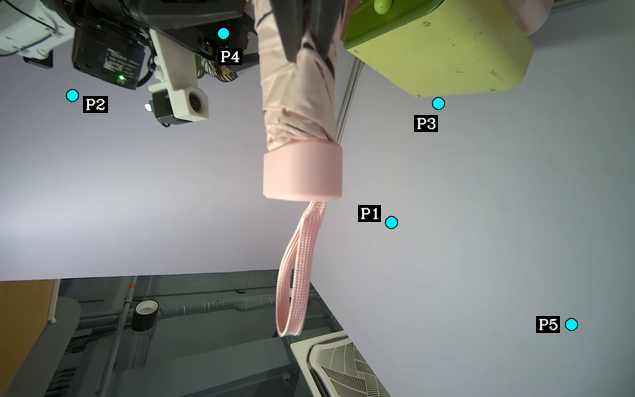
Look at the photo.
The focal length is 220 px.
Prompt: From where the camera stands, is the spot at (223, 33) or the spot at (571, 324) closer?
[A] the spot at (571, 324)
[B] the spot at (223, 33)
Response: [B] the spot at (223, 33)

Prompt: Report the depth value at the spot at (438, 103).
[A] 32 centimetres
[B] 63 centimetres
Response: [B] 63 centimetres

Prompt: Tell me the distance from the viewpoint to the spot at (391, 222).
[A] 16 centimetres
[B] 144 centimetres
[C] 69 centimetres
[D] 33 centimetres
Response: [C] 69 centimetres

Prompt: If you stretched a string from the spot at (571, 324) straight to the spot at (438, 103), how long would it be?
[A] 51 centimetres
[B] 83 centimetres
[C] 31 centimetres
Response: [A] 51 centimetres

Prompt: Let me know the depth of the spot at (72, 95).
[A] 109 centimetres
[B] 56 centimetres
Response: [B] 56 centimetres

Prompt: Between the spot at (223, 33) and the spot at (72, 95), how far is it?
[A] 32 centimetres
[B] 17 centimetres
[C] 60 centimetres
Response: [C] 60 centimetres

